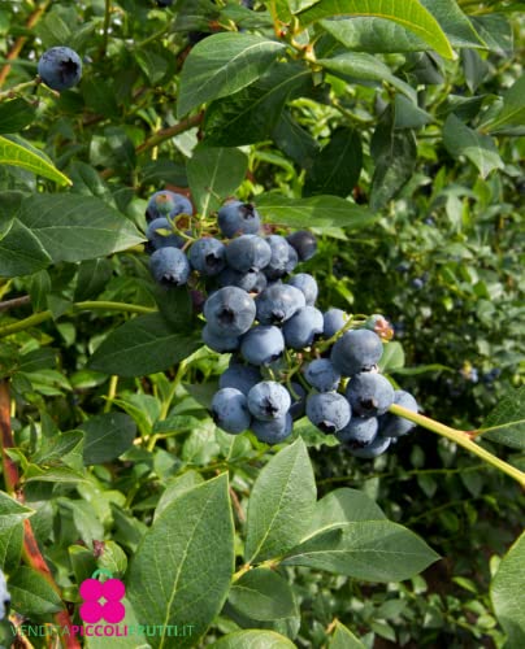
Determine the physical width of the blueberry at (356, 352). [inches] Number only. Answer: 0.7
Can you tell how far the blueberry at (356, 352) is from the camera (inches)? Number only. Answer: 13.7
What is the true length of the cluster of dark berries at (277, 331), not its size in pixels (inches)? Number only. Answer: 4.6
